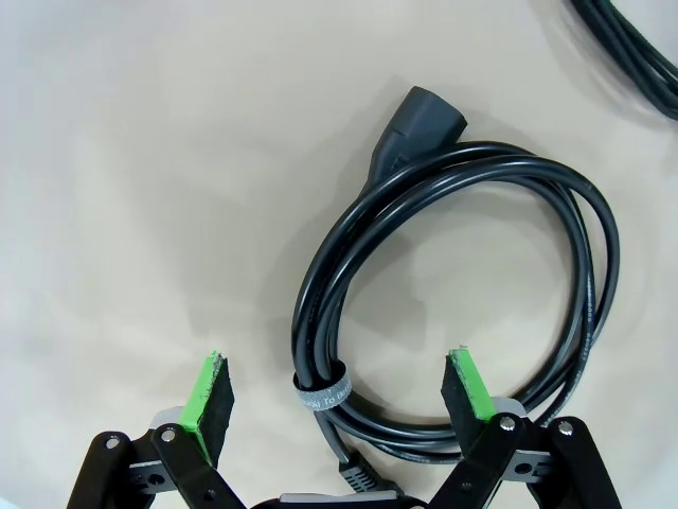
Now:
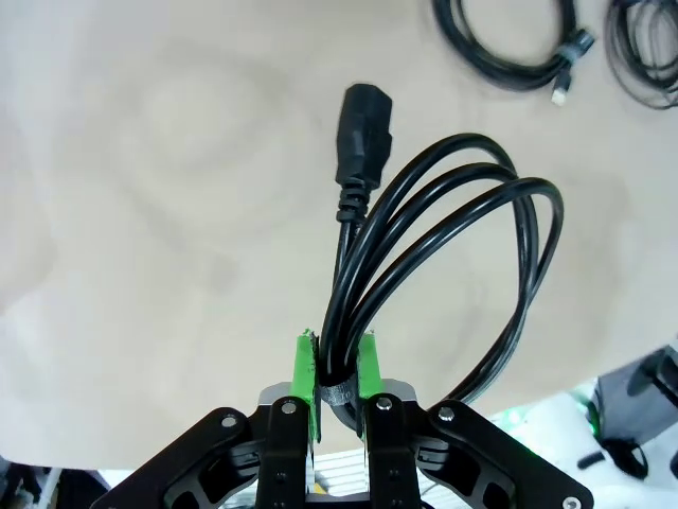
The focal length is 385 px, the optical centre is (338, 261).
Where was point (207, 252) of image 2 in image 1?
[18, 245]
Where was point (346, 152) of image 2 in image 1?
moved
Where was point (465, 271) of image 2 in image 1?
hidden
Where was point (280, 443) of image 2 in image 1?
on the gripper
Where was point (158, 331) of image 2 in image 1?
out of view
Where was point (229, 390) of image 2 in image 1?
[52, 456]
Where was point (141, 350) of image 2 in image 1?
out of view
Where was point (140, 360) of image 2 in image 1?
out of view
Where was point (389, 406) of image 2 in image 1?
on the gripper
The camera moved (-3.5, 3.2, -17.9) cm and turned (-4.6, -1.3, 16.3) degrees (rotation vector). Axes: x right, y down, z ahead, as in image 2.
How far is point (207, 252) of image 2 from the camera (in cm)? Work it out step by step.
Match in image 1: (18, 245)
Lens distortion: too large to triangulate
Depth ≈ 32.3 cm
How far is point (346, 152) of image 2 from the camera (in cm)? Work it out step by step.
Match in image 1: it moved, so can't triangulate
Depth ≈ 14.3 cm
